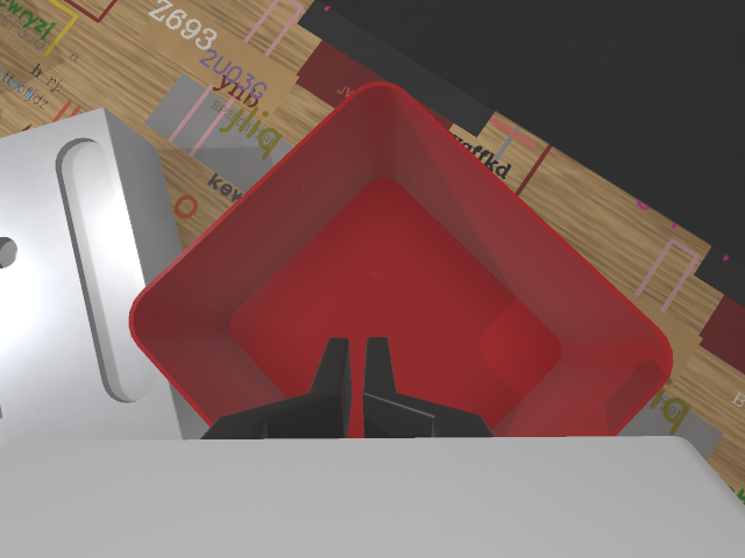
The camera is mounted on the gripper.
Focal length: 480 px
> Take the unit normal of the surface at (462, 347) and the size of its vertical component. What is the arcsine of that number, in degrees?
Roughly 90°.
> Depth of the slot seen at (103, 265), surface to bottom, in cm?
Roughly 0.6 cm.
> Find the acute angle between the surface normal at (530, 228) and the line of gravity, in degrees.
Roughly 90°.
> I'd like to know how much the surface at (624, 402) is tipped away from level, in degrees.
Roughly 90°.
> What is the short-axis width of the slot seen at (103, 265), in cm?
Roughly 3.1 cm.
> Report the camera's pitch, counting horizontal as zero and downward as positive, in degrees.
Roughly 83°.
